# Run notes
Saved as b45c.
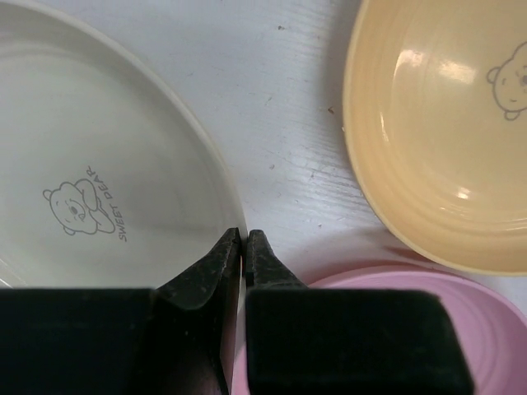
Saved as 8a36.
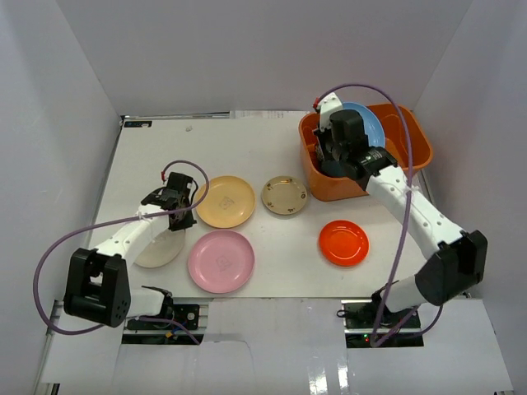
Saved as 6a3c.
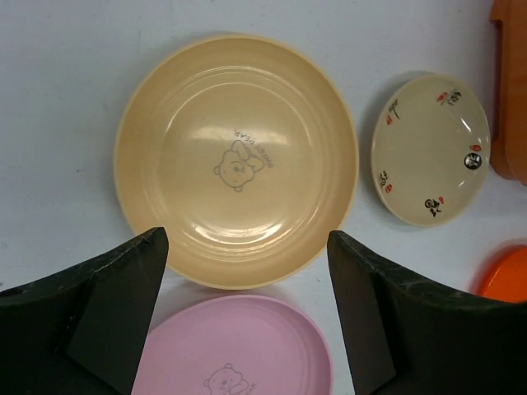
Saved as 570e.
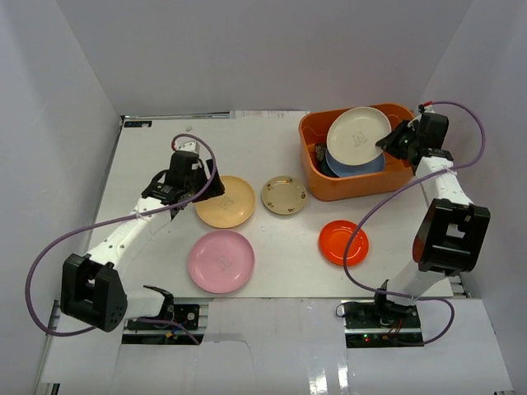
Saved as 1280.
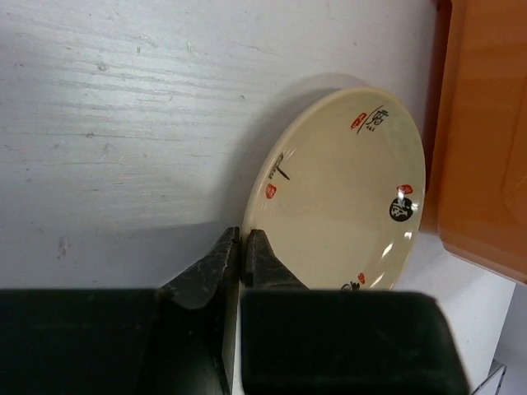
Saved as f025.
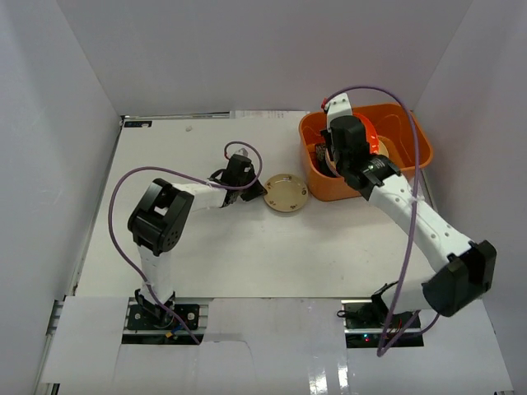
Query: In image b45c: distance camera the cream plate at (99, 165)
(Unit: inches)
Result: 7.0 inches
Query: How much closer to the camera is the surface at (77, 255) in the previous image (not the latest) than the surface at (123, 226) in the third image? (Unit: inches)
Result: 5.4 inches
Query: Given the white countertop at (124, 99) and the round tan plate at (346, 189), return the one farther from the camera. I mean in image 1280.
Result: The round tan plate
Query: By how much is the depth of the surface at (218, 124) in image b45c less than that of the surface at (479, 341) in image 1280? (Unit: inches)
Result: 11.7 inches
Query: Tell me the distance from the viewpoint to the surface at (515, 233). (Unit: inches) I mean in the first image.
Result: 7.1 inches
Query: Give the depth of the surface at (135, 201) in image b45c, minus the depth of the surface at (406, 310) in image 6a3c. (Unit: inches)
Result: 4.6 inches
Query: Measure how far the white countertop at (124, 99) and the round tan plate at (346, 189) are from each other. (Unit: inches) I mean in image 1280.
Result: 5.0 inches
